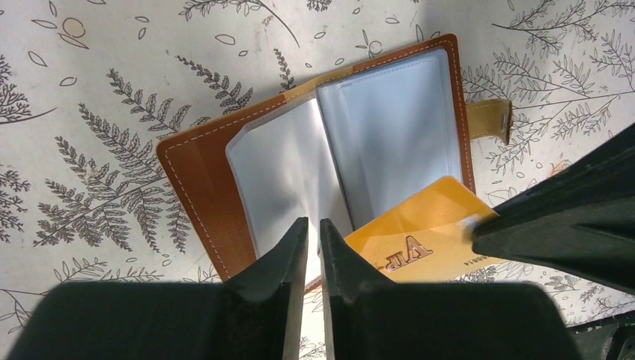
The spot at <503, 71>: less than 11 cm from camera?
No.
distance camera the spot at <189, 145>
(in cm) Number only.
13.7
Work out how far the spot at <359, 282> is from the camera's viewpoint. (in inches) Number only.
3.1
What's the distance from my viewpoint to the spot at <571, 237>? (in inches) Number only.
4.4
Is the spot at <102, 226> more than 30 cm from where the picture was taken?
No.
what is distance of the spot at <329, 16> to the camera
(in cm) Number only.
15.1
